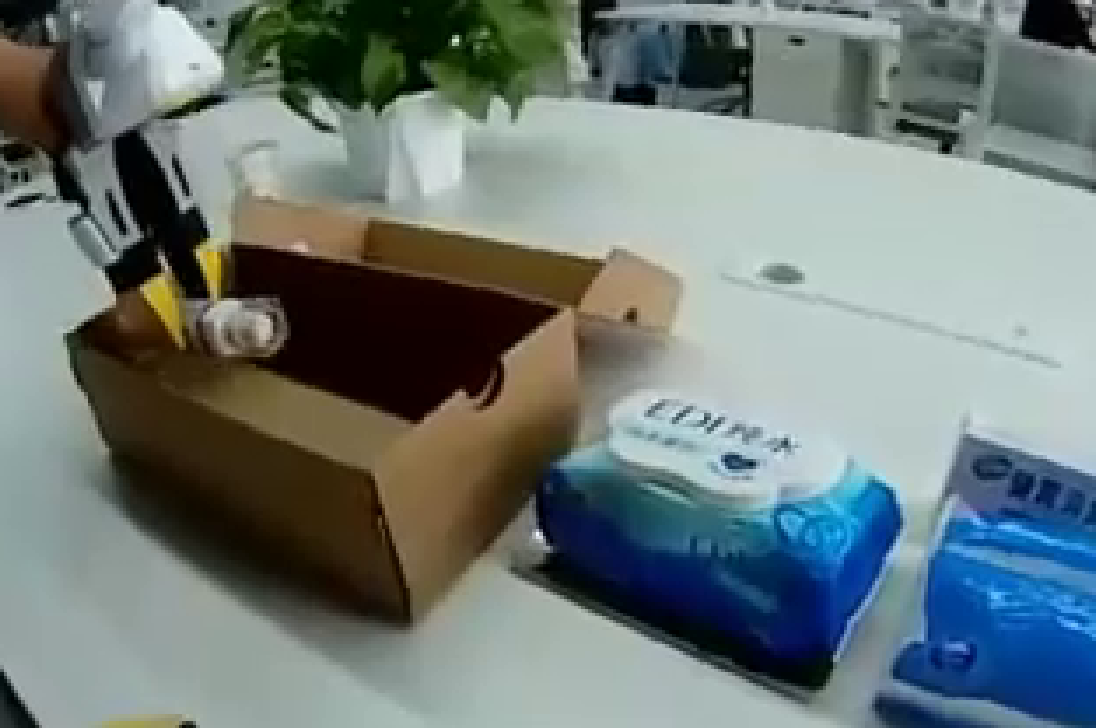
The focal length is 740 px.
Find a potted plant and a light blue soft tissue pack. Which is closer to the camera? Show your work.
Potted plant: at (390, 47), depth ~ 65.9 cm
Light blue soft tissue pack: at (712, 519), depth ~ 28.5 cm
Compare the depths: 28.5 < 65.9
Closer: light blue soft tissue pack
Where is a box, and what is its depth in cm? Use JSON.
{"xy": [414, 449], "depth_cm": 28.6}
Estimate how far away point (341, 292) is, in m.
0.453
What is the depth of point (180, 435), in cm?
34.2
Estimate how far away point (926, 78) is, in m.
2.674
